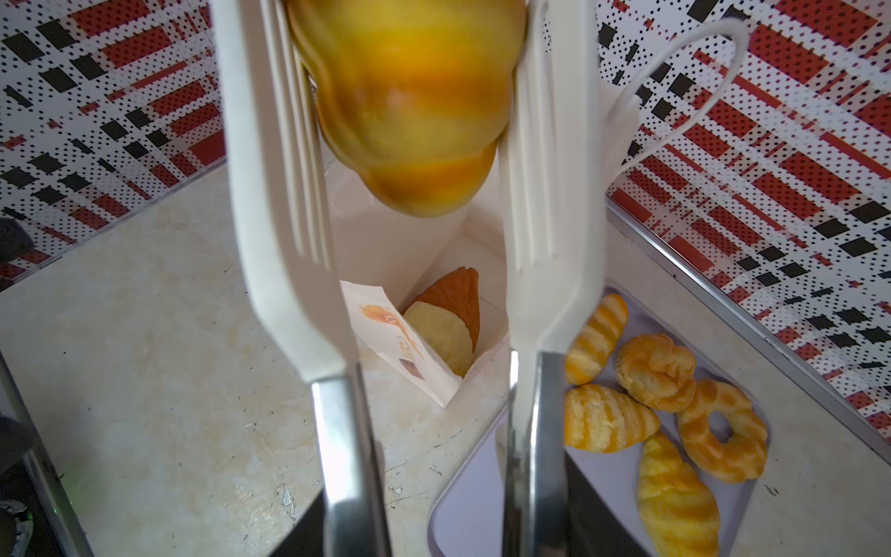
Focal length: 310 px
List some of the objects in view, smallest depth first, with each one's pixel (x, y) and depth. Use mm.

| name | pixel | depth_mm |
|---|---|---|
| striped croissant bread | [680, 514] | 312 |
| purple tray | [466, 519] | 336 |
| striped croissant bread | [598, 418] | 341 |
| striped croissant bread | [590, 351] | 378 |

